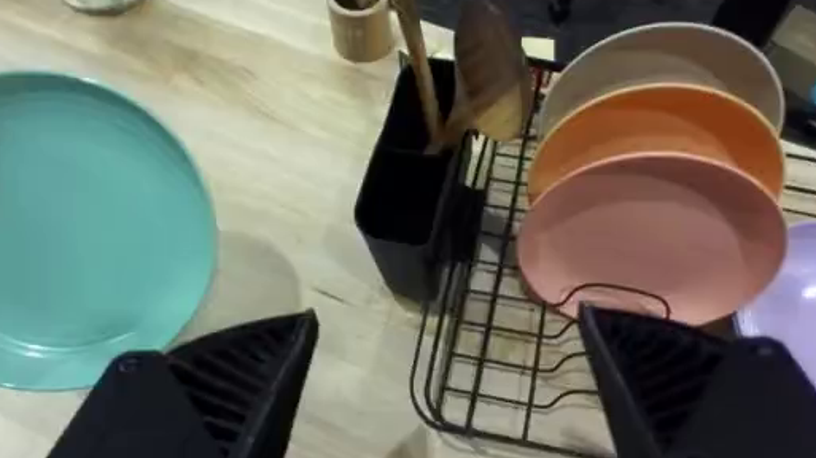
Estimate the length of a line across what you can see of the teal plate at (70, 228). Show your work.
Actual size ≈ 17.0 cm
Edge pixels: (69, 78), (69, 388)
Size in pixels = 388 − 78 = 310 px
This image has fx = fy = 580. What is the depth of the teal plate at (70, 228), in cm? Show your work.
Depth = focal length × actual size ÷ size in pixels = 580 × 17.0 ÷ 310 = 31.8 cm
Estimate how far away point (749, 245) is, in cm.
39.4
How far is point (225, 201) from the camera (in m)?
0.514
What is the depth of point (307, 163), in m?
0.534
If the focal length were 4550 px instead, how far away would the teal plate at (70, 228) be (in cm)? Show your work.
Depth = focal length × actual size ÷ size in pixels = 4550 × 17.0 ÷ 310 = 249.5 cm
